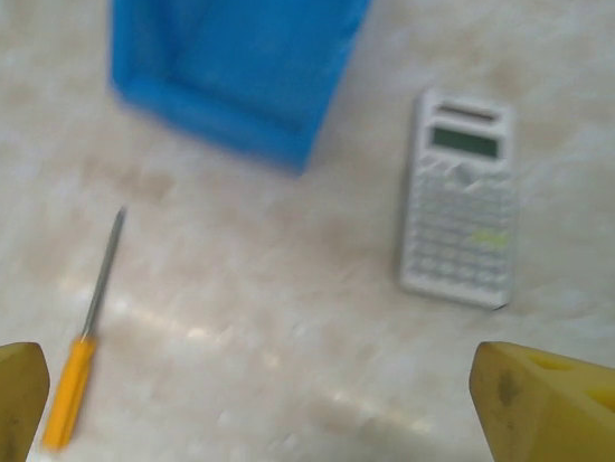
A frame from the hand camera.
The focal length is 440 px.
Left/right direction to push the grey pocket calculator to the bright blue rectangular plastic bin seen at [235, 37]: left.
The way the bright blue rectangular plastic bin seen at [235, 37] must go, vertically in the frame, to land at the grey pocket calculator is down.
